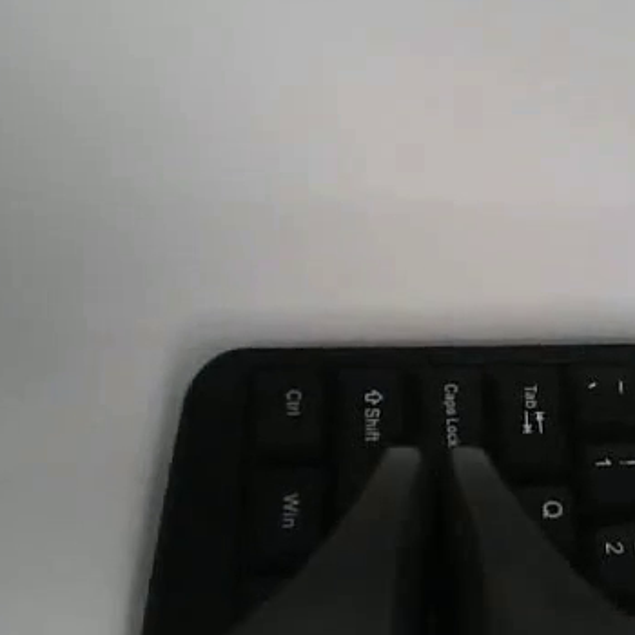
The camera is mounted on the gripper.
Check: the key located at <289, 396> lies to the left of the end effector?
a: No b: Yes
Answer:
b
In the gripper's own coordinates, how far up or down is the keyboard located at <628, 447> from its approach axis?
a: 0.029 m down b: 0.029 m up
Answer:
a
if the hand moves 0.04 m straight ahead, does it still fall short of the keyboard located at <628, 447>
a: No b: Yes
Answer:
b
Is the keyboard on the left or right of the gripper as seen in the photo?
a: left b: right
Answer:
b
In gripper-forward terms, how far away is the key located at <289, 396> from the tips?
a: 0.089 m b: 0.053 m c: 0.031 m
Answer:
a
